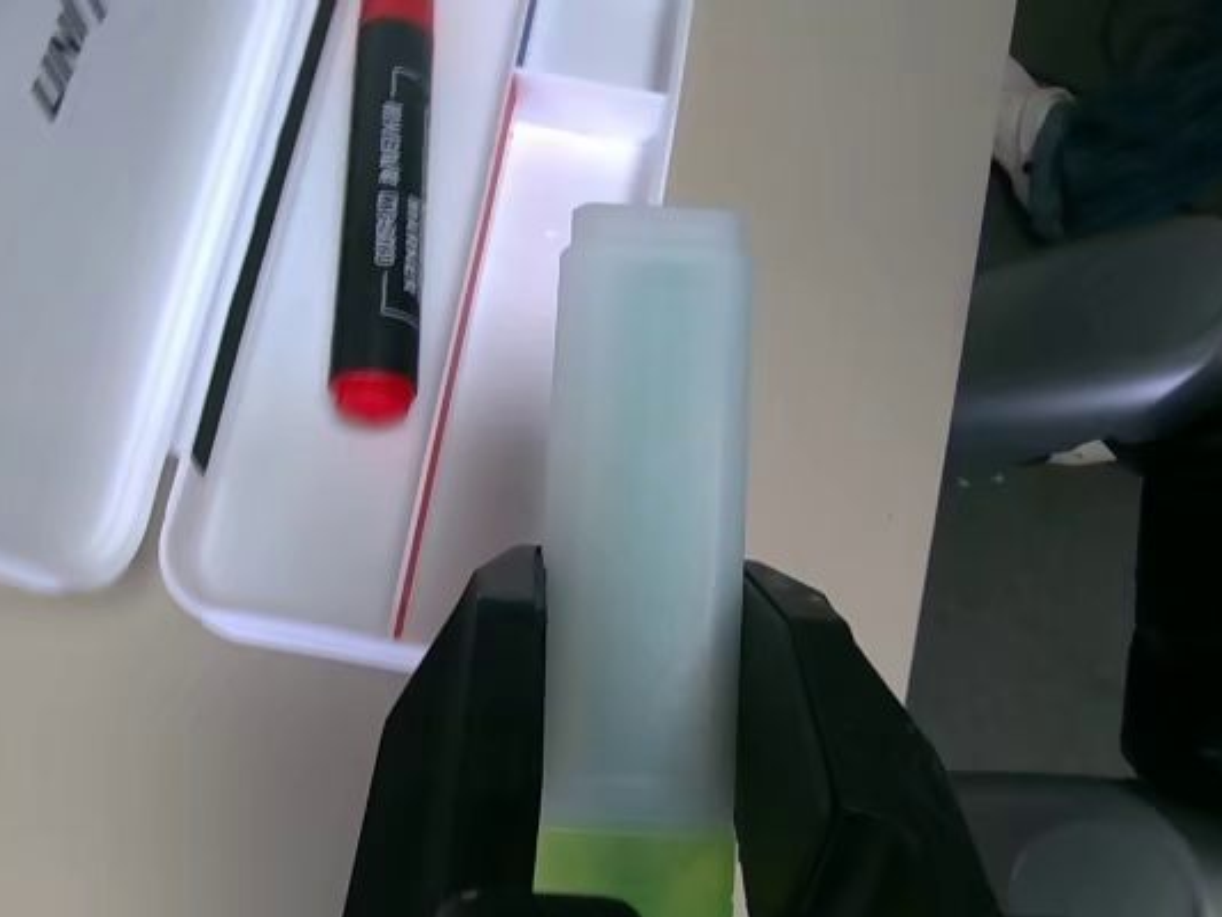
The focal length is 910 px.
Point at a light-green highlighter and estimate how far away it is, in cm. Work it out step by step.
Position in the image: (645, 505)
Opposite edges: (545, 571), (740, 577)
Apparent size = sqrt((740 - 545)**2 + (577 - 571)**2) = 195 px
Real size ~ 2.3 cm
Depth = focal length * real size / apparent size = 910 * 2.3 / 195 = 10.7 cm
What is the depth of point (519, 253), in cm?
20.5
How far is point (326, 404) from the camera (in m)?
0.192
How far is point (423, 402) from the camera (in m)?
0.195
